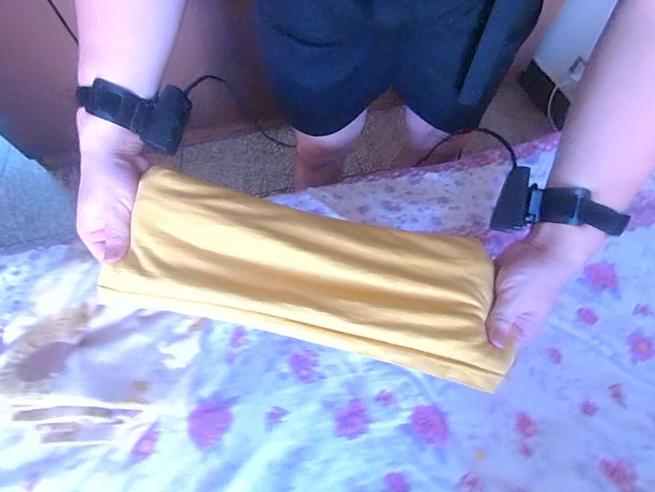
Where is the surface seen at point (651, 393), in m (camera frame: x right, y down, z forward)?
(0.388, 0.177, 0.388)

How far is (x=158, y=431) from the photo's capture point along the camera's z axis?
13.98 inches

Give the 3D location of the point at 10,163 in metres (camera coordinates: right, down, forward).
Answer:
(-1.419, -0.369, 1.450)

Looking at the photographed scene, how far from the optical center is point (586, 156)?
1.022ft

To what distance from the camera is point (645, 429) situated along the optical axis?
1.194 feet

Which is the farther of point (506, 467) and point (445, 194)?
point (445, 194)

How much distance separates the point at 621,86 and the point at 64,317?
62.4cm

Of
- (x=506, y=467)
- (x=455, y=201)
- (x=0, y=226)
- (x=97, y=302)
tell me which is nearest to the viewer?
(x=506, y=467)

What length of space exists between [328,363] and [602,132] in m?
0.368

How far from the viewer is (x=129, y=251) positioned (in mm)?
326

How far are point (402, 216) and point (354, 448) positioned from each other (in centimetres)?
31.7

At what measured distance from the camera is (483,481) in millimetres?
336

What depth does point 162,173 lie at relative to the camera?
13.46 inches

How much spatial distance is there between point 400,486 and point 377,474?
0.081ft

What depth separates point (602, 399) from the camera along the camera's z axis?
37.7cm

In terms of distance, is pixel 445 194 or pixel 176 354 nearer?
pixel 176 354

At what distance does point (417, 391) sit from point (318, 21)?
1.761 ft

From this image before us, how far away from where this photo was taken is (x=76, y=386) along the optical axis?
330 millimetres

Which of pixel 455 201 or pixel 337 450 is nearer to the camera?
pixel 337 450

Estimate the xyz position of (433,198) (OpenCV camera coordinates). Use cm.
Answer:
(17.1, -7.6, 52.4)

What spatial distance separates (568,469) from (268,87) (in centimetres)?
64.1

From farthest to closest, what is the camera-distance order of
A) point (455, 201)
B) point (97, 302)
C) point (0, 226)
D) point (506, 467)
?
point (0, 226), point (455, 201), point (97, 302), point (506, 467)

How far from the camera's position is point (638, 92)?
0.923 ft
